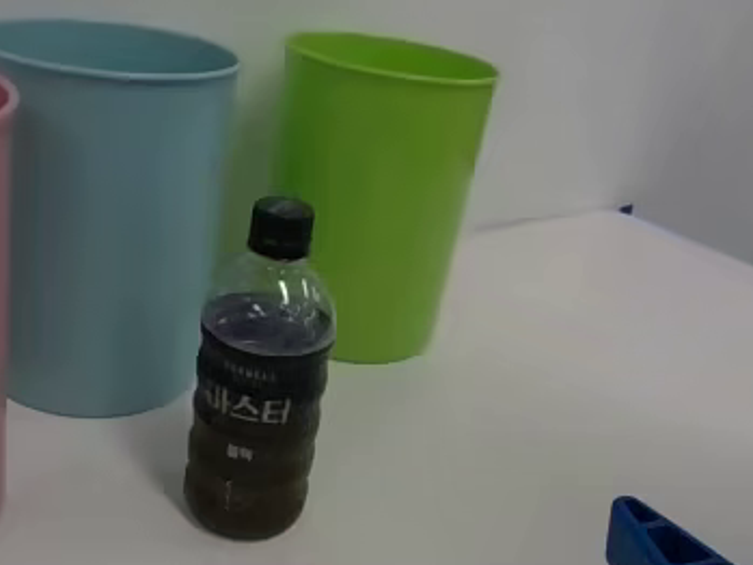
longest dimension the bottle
Maybe 184 millimetres.
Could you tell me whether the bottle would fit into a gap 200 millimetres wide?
yes
